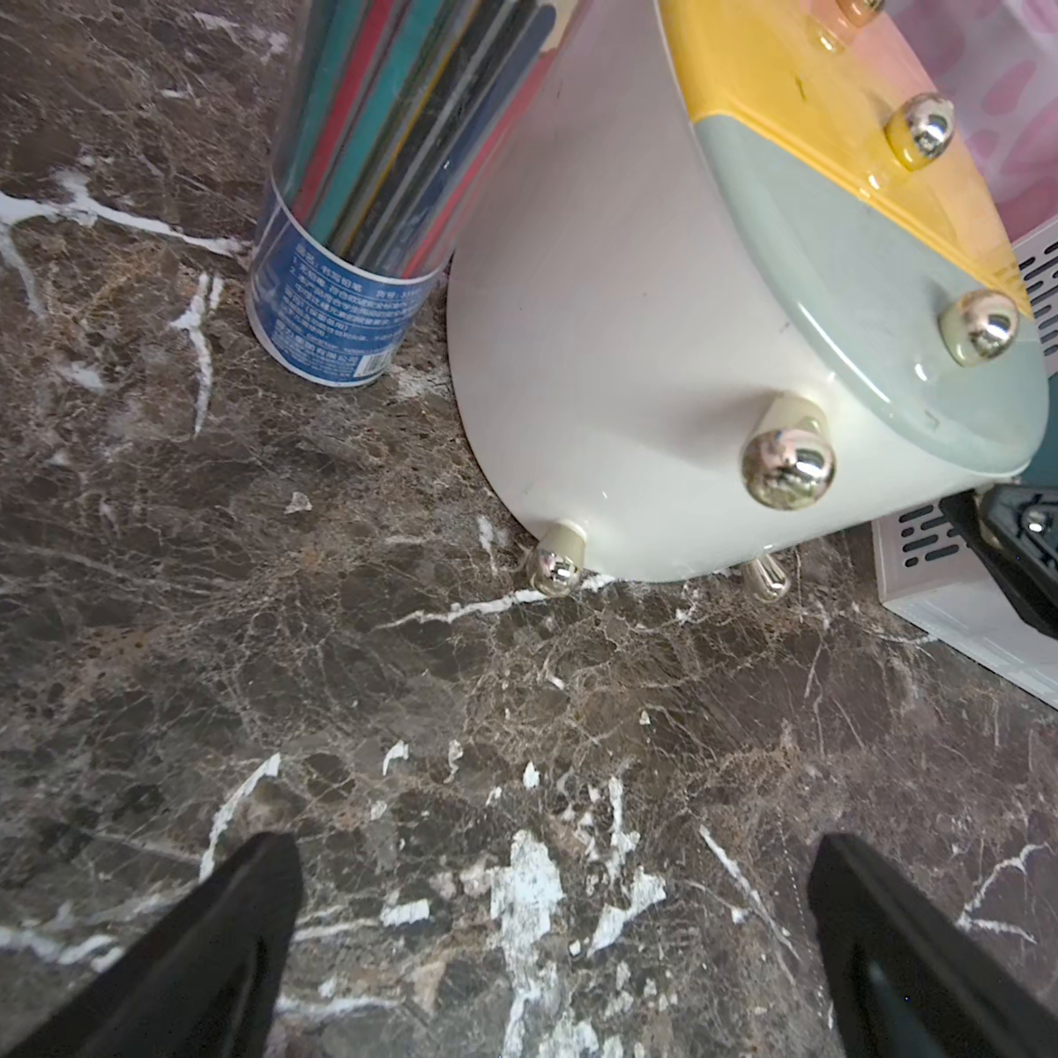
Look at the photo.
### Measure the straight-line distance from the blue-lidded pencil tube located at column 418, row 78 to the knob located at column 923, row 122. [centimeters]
16.2 centimeters

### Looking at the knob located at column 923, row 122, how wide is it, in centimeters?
2.4 centimeters

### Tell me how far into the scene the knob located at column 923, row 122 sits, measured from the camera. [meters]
0.194 meters

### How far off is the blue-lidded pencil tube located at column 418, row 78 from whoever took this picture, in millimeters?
152 millimeters

